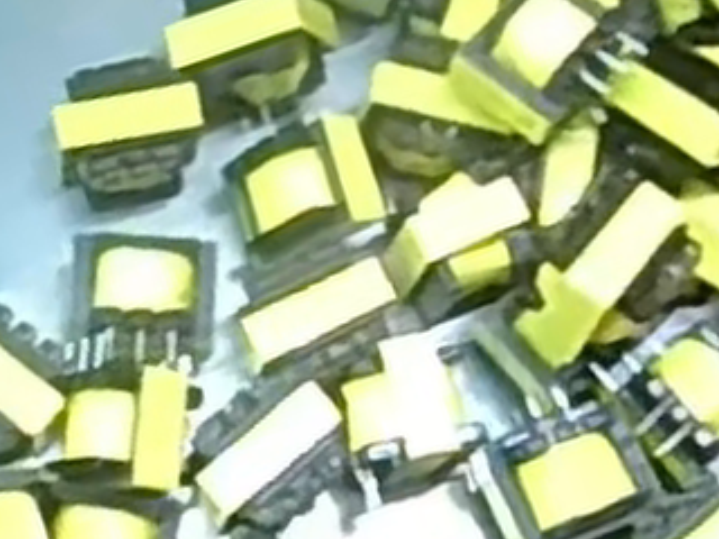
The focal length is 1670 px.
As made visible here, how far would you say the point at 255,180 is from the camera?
28.1 cm

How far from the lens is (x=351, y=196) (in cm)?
27.5

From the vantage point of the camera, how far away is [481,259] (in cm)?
28.0

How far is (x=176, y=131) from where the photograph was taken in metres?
0.278

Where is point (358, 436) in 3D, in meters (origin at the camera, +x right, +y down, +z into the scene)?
(0.000, 0.026, 0.266)

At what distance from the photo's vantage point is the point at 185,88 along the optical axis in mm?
282

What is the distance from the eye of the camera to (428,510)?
11.85 inches

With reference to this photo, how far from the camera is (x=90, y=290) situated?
0.270 meters

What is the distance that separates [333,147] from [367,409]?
44mm

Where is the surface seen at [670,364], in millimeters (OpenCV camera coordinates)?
(49, 15, 280)

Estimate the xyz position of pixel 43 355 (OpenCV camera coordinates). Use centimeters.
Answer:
(-5.0, 1.4, 26.4)

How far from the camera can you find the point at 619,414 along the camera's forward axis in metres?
0.277

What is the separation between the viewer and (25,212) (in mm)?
292
